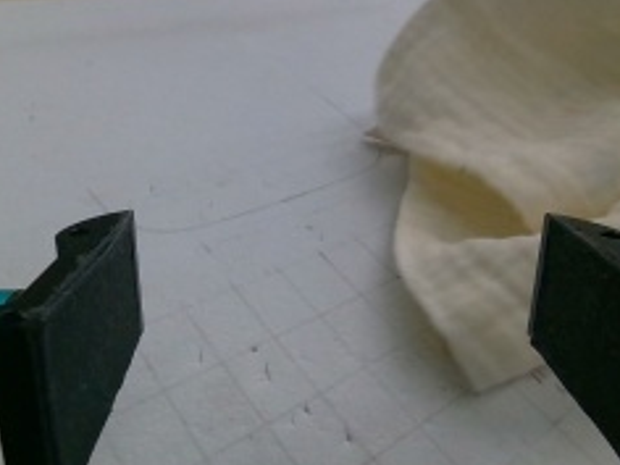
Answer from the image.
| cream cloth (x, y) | (x=566, y=143) |
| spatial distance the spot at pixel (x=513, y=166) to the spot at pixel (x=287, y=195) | 9.3 centimetres |
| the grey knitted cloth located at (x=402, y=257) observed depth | Not in this picture |
